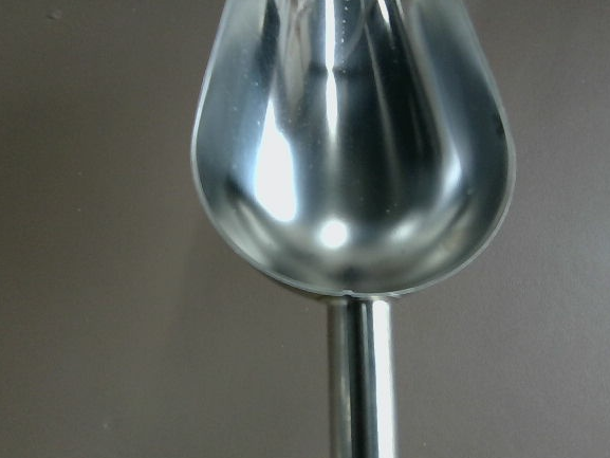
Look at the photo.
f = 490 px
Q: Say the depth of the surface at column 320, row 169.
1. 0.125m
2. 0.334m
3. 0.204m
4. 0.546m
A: 1. 0.125m
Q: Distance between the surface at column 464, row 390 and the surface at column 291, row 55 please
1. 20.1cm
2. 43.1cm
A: 1. 20.1cm
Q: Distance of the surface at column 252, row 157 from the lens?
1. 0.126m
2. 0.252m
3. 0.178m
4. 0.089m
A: 1. 0.126m
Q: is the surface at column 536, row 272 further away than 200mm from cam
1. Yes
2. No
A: 1. Yes
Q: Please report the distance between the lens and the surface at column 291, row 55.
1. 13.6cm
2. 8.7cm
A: 1. 13.6cm
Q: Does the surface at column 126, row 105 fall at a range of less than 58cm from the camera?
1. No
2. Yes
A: 2. Yes
